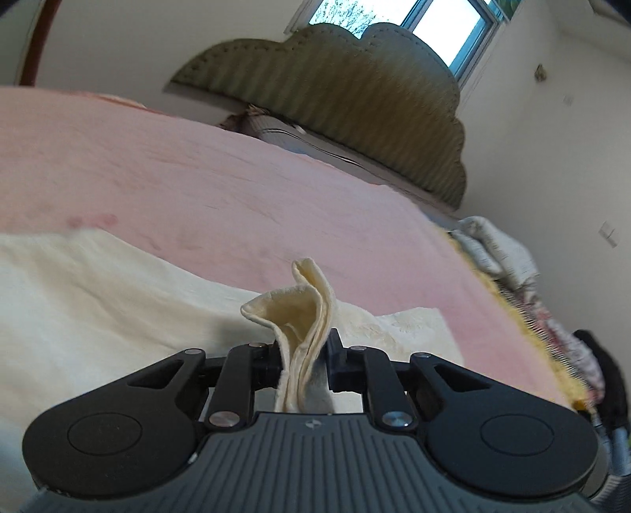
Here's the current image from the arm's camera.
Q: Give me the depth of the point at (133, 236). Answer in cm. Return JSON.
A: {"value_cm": 21.1}
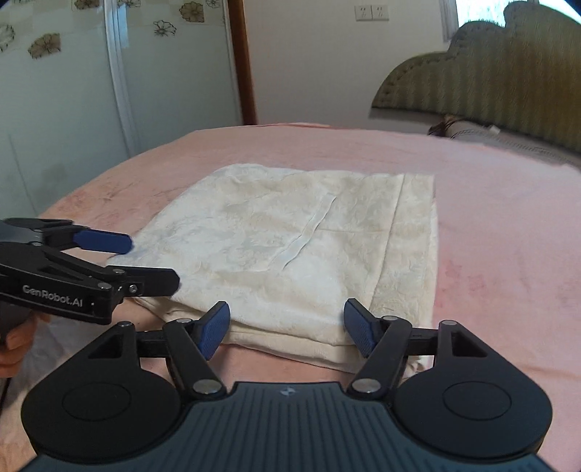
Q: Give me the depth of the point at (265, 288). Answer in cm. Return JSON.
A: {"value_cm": 16.8}
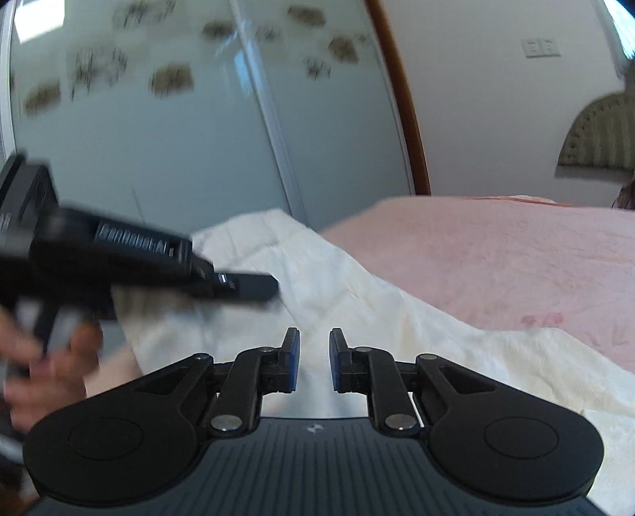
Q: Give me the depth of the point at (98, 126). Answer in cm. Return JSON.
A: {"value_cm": 55.9}
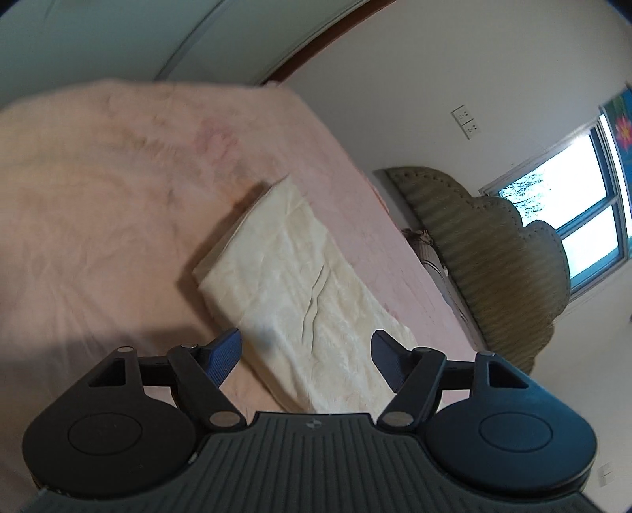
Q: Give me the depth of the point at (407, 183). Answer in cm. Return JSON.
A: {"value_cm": 143.1}
